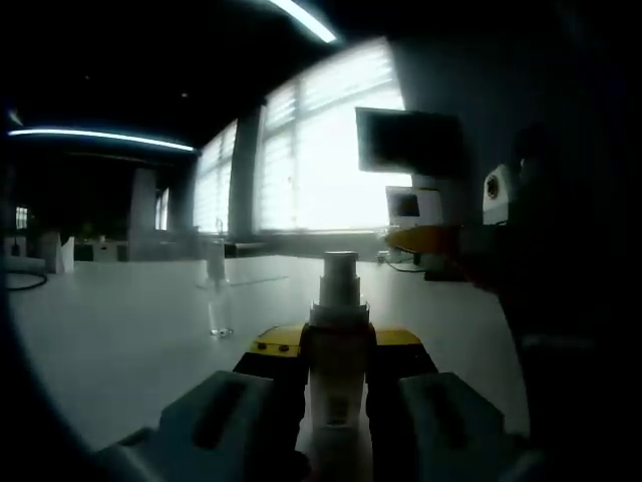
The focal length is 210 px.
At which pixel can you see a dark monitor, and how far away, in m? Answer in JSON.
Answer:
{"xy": [409, 141], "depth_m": 0.947}

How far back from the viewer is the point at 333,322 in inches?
3.57

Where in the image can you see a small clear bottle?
[219, 301]

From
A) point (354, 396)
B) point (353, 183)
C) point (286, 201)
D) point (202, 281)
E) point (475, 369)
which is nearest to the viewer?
point (354, 396)

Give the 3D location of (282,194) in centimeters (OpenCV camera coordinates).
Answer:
(-43.0, -38.3, 204.3)

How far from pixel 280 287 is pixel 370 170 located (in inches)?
28.00

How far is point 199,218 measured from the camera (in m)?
3.342

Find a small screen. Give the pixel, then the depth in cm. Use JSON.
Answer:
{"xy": [406, 206], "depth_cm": 101.3}

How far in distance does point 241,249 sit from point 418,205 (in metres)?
1.421

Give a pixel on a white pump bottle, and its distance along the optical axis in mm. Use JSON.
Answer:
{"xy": [339, 351], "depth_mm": 90}

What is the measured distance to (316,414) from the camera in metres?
0.091

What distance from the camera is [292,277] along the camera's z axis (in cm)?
64.1

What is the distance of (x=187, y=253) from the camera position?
0.984 metres

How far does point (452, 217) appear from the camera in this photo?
98.5cm

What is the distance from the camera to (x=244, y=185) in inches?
96.06

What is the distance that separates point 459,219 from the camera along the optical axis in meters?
0.962

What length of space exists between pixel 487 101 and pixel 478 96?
0.200ft

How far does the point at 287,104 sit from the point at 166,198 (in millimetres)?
3809

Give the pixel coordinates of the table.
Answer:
(120,331)

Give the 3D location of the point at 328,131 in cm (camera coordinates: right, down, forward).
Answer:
(1.8, -89.4, 172.3)

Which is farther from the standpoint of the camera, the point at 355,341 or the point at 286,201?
the point at 286,201

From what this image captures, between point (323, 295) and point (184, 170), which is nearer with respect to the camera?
point (323, 295)
